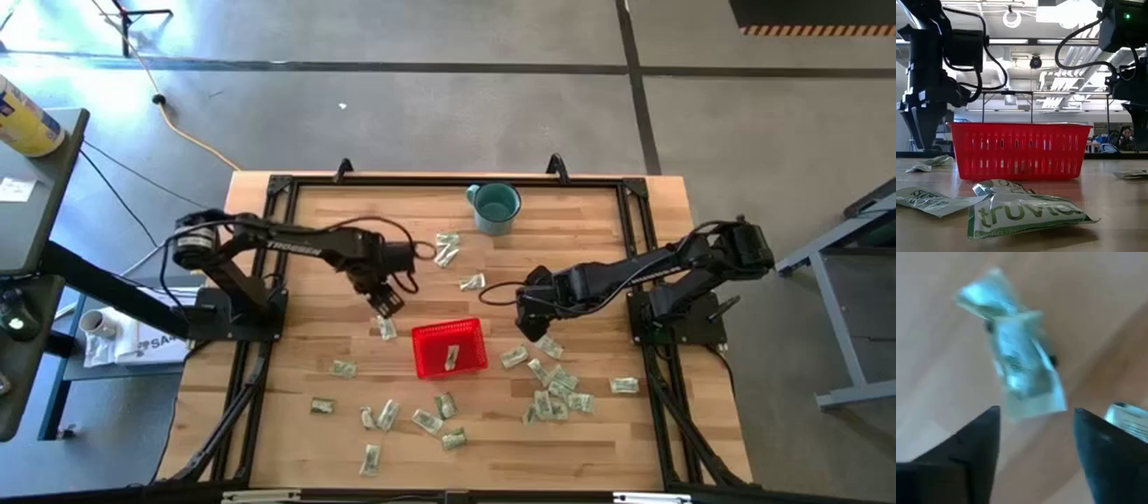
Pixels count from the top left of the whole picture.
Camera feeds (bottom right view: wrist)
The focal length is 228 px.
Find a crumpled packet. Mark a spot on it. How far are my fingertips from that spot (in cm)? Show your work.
Where the fingertips would meet: pixel (1040, 419), depth ≈ 11.0 cm
Crumpled packet: pixel (1016, 374), depth ≈ 12.7 cm
Ahead = object depth − fingertip depth = 12.7 − 11.0 = 1.7 cm
Right of the fingertips ≈ -1.2 cm
Down from the fingertips ≈ -2.2 cm
Straight-line distance = √(ahead² + right² + down²) = √(1.7² + (-1.2)² + (-2.2)²) = 3.0 cm
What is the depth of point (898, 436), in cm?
15.1
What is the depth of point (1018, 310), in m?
0.121
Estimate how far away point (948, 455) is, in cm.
6.2
